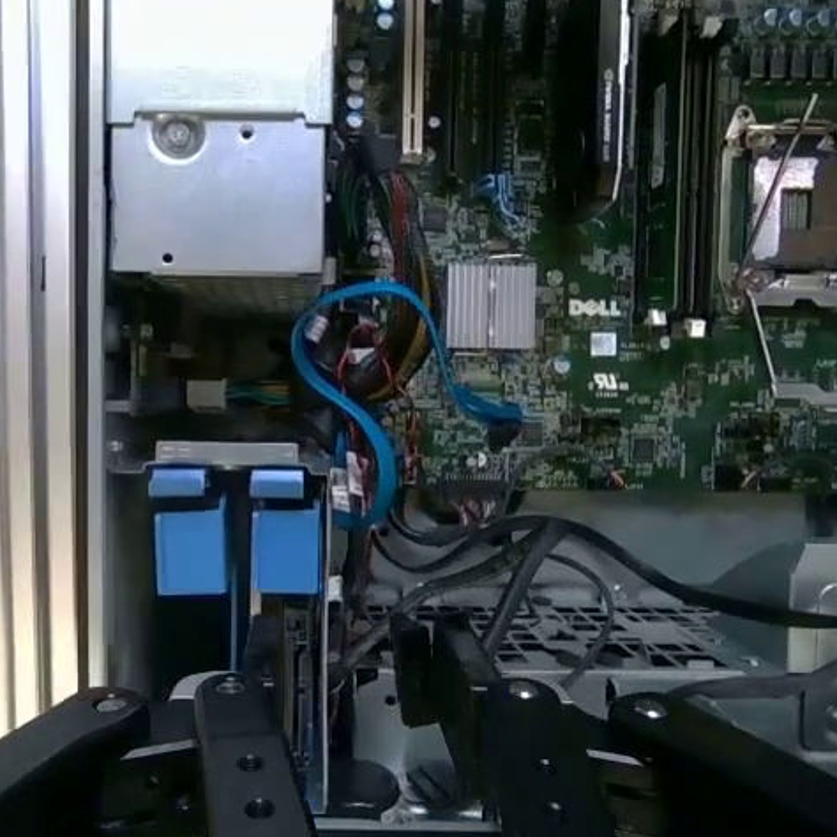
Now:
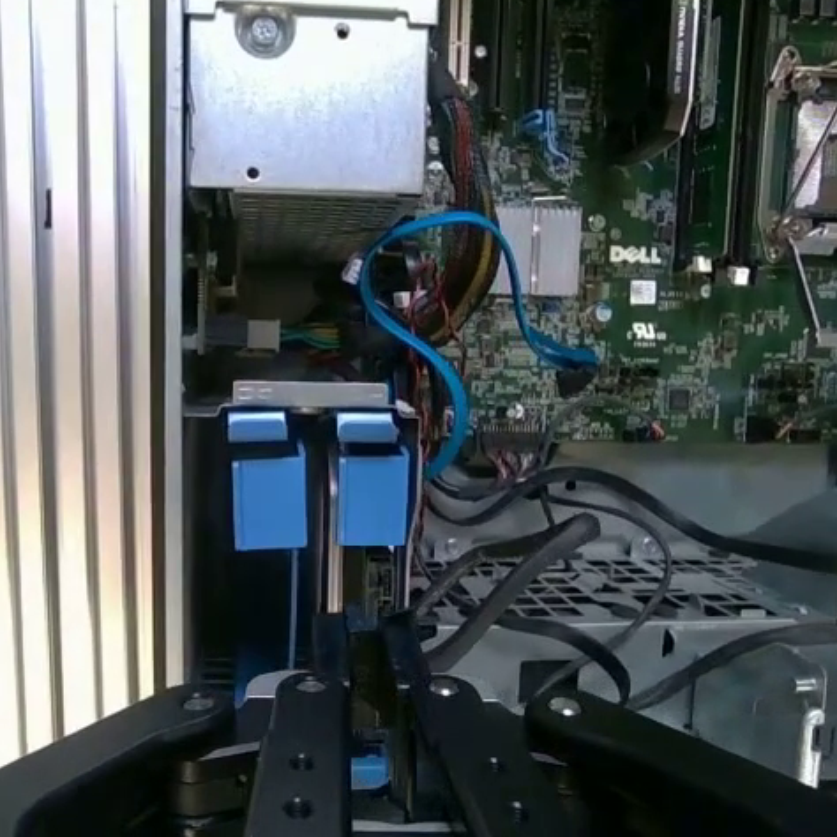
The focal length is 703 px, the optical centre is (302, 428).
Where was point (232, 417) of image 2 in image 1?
[155, 474]
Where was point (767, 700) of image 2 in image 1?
hidden
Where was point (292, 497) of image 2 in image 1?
[211, 547]
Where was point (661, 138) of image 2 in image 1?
[597, 202]
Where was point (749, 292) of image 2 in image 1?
[709, 343]
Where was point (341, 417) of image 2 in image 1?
[255, 474]
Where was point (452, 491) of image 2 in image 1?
[416, 537]
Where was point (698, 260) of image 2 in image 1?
[653, 313]
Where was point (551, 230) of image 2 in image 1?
[506, 286]
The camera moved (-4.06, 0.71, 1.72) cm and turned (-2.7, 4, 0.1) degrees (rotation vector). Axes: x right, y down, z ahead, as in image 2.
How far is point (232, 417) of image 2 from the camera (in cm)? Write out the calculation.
Same point in image 1: (155, 474)
Lens distortion: small
With the camera's turn undone = (155, 474) rotated by (2.7, -4, -0.1) degrees = (103, 442)
Parallax in x = 103 - 232 = -129 px
Pixels from centre = 103 - 302 = -199 px
Depth = (focal length * move right - pixels from centre * move ahead) / parallax = (703 * (-4.06) - (-199) * 1.72) / (-129) = (-2854.18 - (-342.28)) / (-129) = -2511.9 / (-129) = 19.5 cm
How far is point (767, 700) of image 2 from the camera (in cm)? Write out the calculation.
Same point in image 1: hidden, so can't triangulate
Estimated depth: about 23.7 cm
